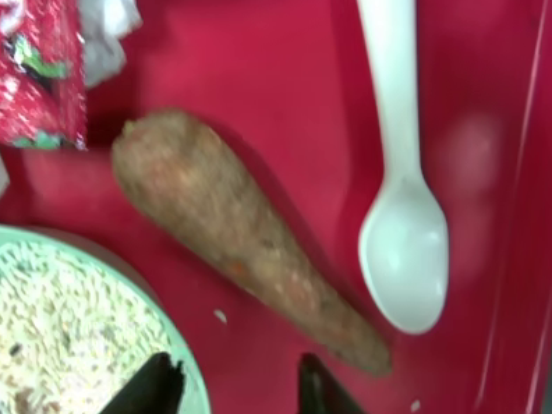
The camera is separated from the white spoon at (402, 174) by 156 millimeters.
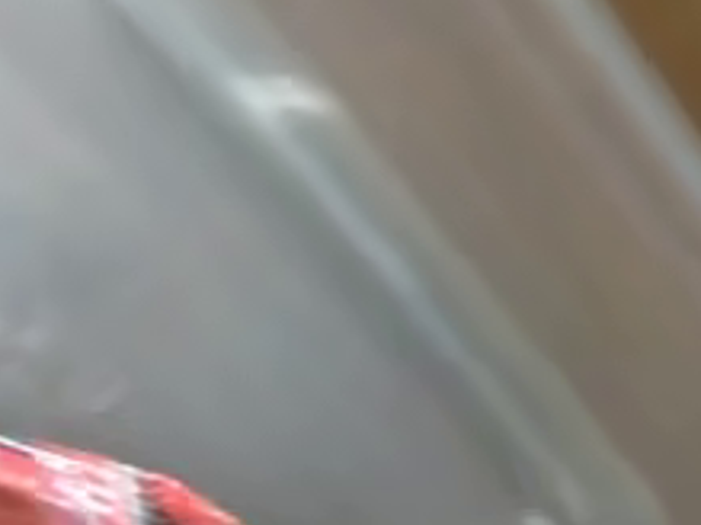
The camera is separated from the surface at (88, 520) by 221 millimeters.
